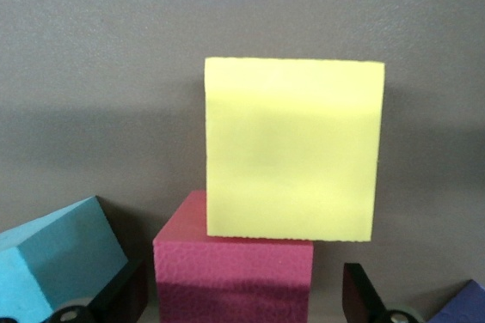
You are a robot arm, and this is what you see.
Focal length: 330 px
If someone behind the camera can't find the blue block at column 54, row 260, should I say check to the right or left of the red block at column 234, row 295?
Answer: left
To push the blue block at column 54, row 260 off the farther of the photo's left and right edges, which side of it do I poke, right or left?
Answer: left
Suppose the image is a map with north at the top. Is the yellow block at column 293, row 124 north of the red block at column 234, row 295?
Answer: yes
Treating the picture as a map oriented with north at the top, which is further south: the yellow block at column 293, row 124 or the red block at column 234, row 295?
Answer: the red block
